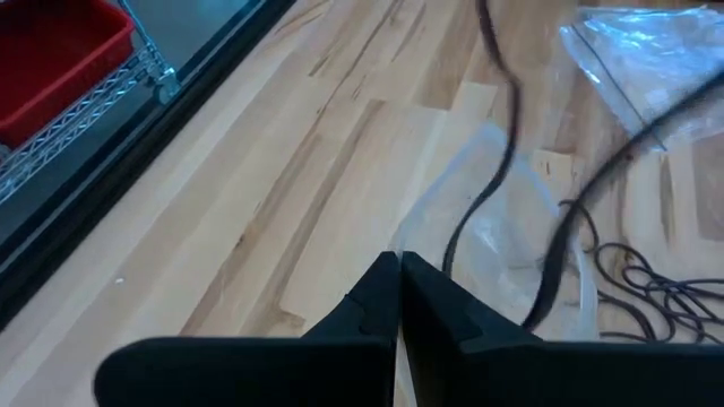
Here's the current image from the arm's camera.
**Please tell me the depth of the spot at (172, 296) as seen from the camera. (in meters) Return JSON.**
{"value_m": 0.292}

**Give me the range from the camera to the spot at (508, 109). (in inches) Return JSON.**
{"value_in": 14.8}

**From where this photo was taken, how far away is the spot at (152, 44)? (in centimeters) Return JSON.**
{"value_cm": 147.6}

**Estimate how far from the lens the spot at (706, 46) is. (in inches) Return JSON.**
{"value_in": 15.7}

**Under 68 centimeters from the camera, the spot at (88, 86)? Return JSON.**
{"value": false}

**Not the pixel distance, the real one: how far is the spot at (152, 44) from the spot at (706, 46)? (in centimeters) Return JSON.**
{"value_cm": 171.4}

